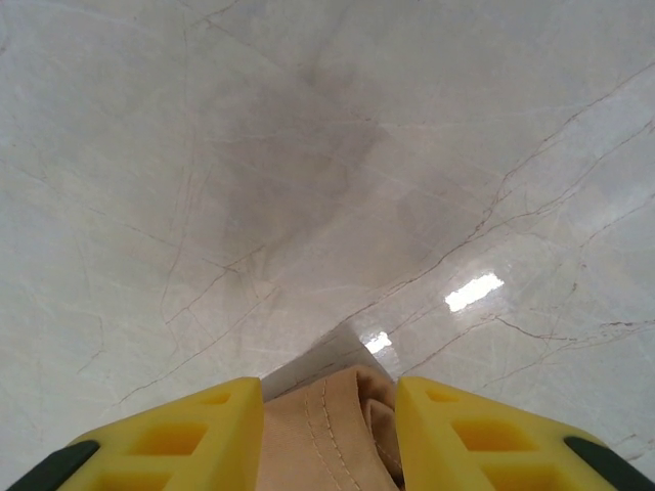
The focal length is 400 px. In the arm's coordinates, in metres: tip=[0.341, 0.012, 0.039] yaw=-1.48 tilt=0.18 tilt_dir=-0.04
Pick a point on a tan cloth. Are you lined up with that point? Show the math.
Tan cloth: at (329, 440)
Going straight down, the gripper lands at: (326, 335)
Gap right in the image ≈ 0.000 m
Gap up in the image ≈ -0.017 m
Image right, in the arm's axes = (cos(yaw), sin(yaw)) = (cos(-1.48), sin(-1.48)) = (0.091, -0.996)
Image up, in the arm's axes = (-sin(yaw), cos(yaw)) = (0.996, 0.091)
Move = gap right × image right + gap up × image up = 0.000 × (0.091, -0.996) + (-0.017) × (0.996, 0.091) = (-0.017, -0.002) m
New position = tip + move = (0.341, 0.012) + (-0.017, -0.002) = (0.324, 0.010) m
Distance to move = √((-0.017)² + (-0.002)²) = 0.017 m
Lined up (within 0.02 m)? 0.017 < 0.02, so yes
